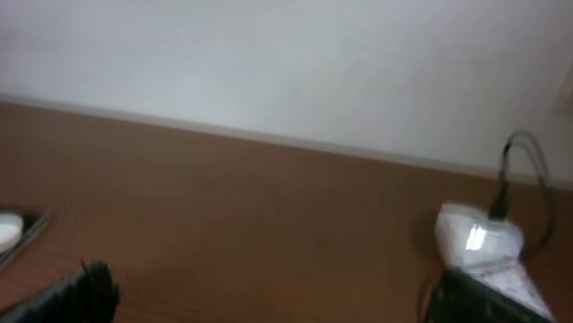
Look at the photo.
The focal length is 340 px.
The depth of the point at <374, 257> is 37.1cm.
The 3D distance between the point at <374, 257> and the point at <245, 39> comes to 40.6cm.
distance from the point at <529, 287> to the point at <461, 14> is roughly 38.7cm
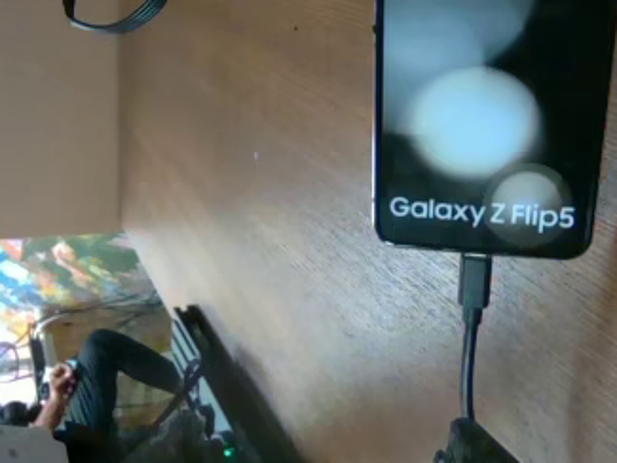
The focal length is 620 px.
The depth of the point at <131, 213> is 83.4cm.
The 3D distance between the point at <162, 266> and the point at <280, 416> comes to 31.3cm.
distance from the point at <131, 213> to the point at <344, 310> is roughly 54.9cm
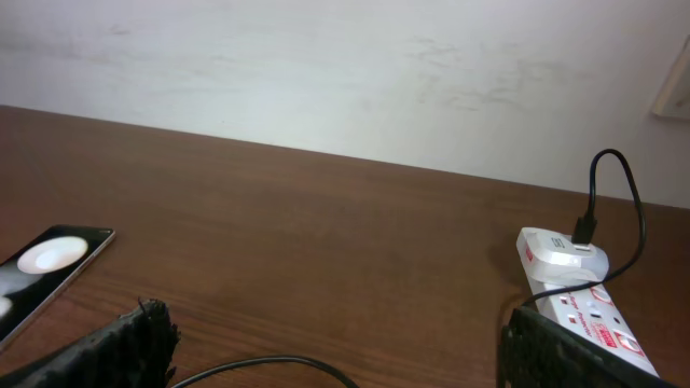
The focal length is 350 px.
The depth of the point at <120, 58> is 63.7cm.
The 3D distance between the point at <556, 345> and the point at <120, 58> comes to 77.4cm.
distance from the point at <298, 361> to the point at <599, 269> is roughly 28.4cm
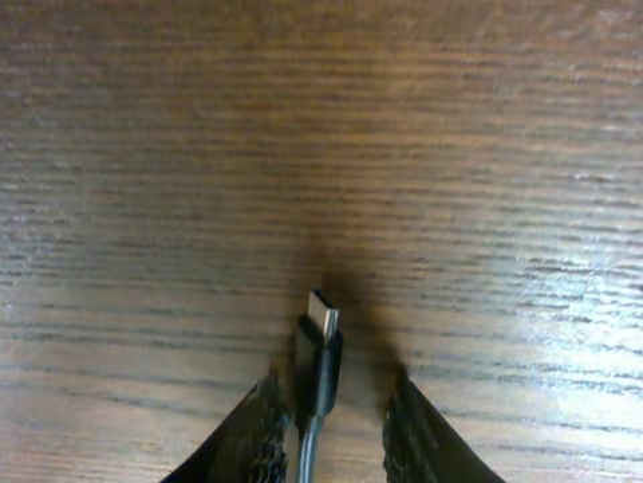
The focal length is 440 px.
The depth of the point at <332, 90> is 6.9cm.
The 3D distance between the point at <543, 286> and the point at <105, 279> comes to 8.6cm.
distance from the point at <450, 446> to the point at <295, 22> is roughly 6.7cm
